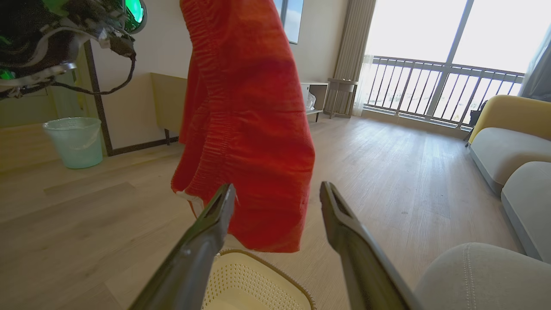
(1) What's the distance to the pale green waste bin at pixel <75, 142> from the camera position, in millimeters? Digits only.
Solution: 1148
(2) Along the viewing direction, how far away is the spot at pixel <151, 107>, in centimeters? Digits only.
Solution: 146.4
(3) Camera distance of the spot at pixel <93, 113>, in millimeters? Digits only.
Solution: 1267
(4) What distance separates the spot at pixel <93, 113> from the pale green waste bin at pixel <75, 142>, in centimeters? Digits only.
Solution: 22.2
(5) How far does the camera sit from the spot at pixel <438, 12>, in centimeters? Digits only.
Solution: 263.0
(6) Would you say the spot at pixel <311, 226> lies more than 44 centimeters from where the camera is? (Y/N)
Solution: Y.
